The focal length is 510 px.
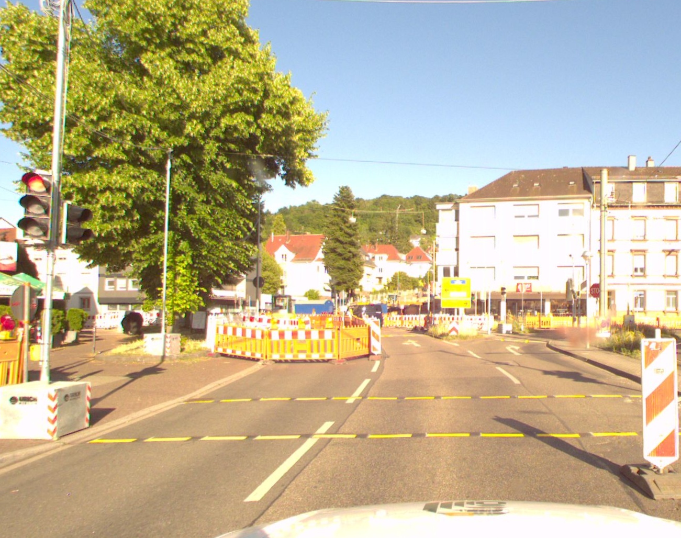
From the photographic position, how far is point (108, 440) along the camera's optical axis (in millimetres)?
6924

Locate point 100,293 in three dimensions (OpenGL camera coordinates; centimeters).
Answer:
(-2729, -325, -6872)

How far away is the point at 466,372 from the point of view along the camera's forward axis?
468 inches

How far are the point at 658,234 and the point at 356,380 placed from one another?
4265 cm

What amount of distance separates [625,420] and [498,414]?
1754mm

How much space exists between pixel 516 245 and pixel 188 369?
39.0 metres

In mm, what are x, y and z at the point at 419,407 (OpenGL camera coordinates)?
(1252, -2146, -7747)

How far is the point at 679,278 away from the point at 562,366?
38.1m

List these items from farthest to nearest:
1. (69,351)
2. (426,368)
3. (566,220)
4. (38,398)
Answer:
1. (566,220)
2. (69,351)
3. (426,368)
4. (38,398)

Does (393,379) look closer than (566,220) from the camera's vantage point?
Yes

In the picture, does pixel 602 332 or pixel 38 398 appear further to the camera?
pixel 602 332

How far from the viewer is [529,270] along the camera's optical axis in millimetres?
46059

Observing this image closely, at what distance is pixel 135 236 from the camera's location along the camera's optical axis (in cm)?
2086

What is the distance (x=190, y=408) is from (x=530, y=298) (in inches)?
1658

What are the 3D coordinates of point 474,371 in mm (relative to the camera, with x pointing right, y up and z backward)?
(3330, -2501, -12019)

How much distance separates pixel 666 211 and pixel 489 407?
44.9 m

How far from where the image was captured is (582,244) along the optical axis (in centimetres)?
4416

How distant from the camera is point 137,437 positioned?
6.97 m

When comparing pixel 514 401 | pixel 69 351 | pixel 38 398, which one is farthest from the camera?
pixel 69 351

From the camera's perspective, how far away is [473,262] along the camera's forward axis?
159 feet

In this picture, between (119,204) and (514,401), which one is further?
(119,204)

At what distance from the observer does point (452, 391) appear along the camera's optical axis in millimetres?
9104

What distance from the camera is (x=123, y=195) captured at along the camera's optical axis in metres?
16.4
